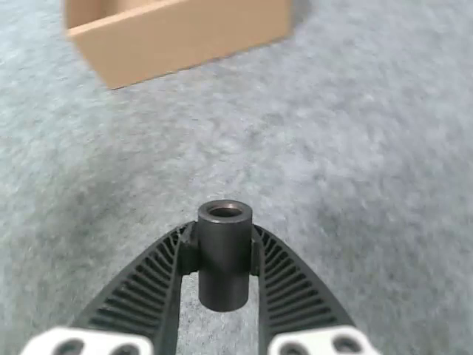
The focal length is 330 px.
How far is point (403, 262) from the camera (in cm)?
21.5
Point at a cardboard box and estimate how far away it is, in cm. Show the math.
Pixel: (134, 41)
Edge pixels: (76, 44), (258, 44)
Span in the image = 258 - 76 = 182 px
True span ~ 16.1 cm
Depth = focal length * true span / span in the image = 330 * 16.1 / 182 = 29.2 cm
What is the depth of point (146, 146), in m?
0.292
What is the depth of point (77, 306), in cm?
23.7
